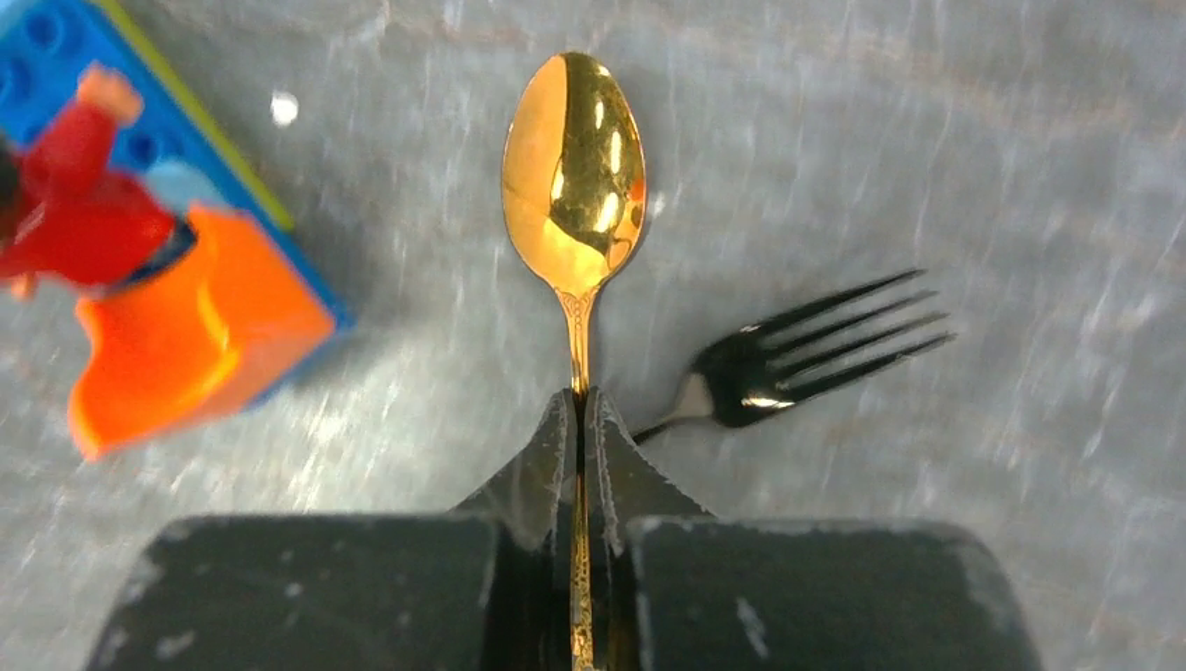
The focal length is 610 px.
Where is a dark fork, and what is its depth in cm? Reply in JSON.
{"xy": [747, 380], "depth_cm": 15.4}
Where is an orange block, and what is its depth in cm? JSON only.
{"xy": [216, 294], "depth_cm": 10.2}
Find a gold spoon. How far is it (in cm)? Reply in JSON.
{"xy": [574, 174], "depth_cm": 13.8}
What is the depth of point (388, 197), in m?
0.154
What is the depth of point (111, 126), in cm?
10.5
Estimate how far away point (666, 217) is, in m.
0.154
